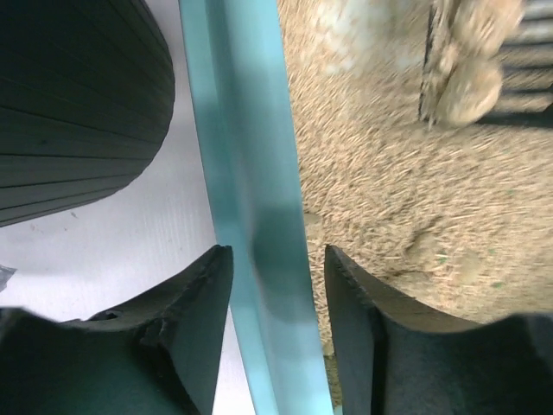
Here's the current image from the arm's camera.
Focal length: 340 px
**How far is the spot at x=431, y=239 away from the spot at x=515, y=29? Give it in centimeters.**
12.6 cm

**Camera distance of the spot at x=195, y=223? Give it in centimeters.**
26.7 cm

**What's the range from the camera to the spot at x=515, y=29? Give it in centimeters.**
16.4 cm

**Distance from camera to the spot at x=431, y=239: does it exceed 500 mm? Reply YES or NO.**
NO

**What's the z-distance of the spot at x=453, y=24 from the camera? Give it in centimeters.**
16.4 cm

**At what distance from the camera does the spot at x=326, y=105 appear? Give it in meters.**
0.254 m

